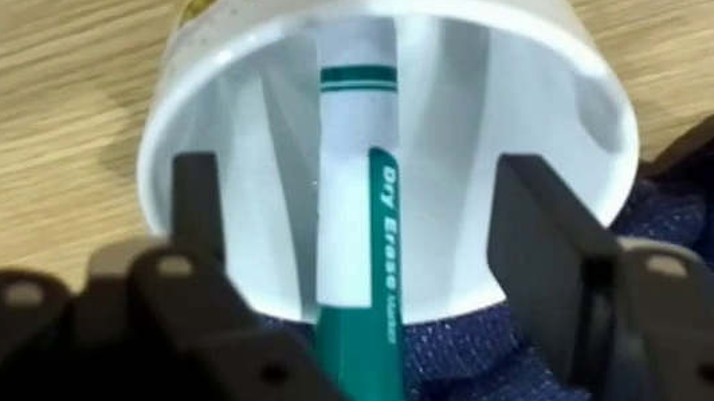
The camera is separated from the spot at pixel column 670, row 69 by 12in.
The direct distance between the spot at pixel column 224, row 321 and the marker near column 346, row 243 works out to 4in.
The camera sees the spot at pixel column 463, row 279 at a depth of 9in.
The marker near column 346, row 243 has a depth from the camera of 9in.
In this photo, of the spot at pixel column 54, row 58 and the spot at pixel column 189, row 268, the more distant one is the spot at pixel column 54, row 58.
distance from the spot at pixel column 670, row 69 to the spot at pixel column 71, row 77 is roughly 7in
